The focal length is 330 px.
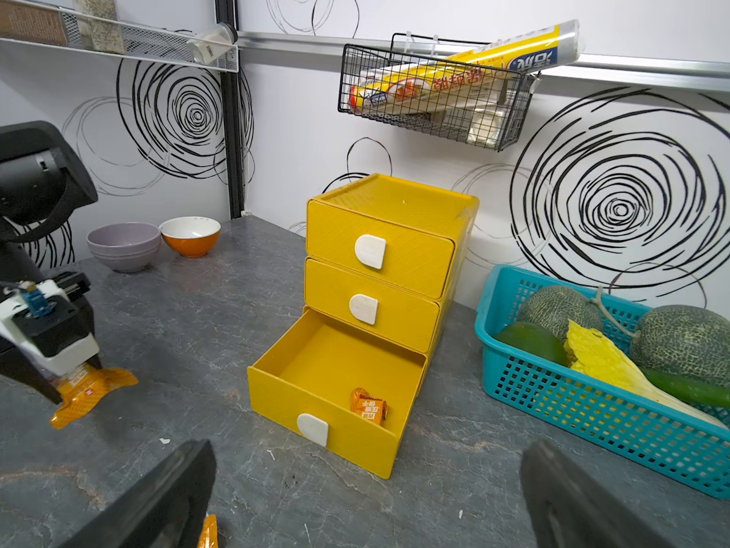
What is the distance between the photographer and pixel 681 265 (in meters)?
0.502

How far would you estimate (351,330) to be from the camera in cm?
53.1

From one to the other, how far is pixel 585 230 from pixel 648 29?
0.884 ft

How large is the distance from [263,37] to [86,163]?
18.01 inches

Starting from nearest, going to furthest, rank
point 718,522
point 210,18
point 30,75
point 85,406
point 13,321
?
1. point 13,321
2. point 85,406
3. point 718,522
4. point 30,75
5. point 210,18

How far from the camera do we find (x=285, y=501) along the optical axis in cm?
32.1

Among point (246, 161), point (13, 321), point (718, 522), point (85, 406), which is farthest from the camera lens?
point (246, 161)

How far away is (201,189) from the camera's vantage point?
89.0cm

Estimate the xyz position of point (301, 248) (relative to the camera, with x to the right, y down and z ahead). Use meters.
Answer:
(-0.160, -0.060, 0.813)

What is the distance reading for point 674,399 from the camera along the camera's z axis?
1.273 ft

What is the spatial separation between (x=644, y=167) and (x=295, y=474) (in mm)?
628

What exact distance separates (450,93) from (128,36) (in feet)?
1.935

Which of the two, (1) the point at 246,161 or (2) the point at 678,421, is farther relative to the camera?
(1) the point at 246,161

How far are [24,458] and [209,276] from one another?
0.368 m

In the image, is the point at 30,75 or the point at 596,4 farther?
the point at 30,75

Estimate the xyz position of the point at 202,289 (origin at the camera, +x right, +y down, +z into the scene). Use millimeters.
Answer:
(-305, 27, 610)

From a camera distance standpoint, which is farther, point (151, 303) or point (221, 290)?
point (221, 290)

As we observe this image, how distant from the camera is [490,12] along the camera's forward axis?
523mm

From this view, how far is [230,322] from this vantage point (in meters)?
0.541

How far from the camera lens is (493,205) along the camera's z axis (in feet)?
2.051

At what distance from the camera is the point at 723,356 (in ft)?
1.327

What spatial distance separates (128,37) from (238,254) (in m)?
0.416

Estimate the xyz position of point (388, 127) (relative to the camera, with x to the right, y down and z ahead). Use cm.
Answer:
(5.1, -29.2, 69.1)
